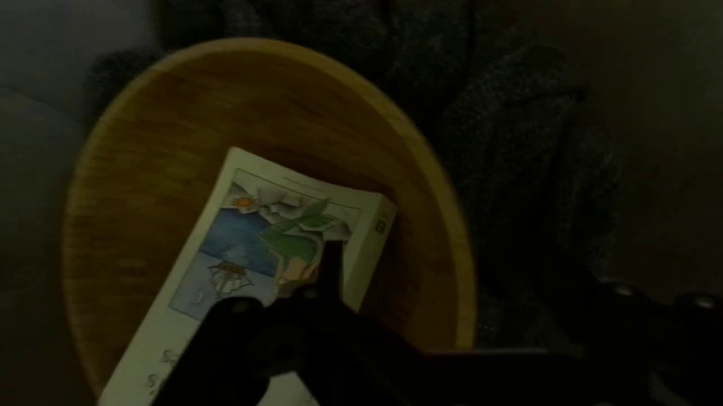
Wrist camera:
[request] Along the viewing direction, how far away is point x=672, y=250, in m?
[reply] The depth of point x=672, y=250 is 0.305 m.
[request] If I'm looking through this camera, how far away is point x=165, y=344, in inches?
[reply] Seen from the camera, point x=165, y=344 lies at a depth of 10.9 in.
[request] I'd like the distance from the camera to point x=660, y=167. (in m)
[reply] Point x=660, y=167 lies at roughly 0.300 m from the camera.
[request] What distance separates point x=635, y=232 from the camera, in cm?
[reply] From the viewpoint of this photo, point x=635, y=232 is 31.1 cm away.
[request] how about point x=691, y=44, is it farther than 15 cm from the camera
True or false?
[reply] true
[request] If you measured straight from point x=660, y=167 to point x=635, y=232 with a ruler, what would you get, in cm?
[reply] Between point x=660, y=167 and point x=635, y=232, the distance is 5.0 cm.
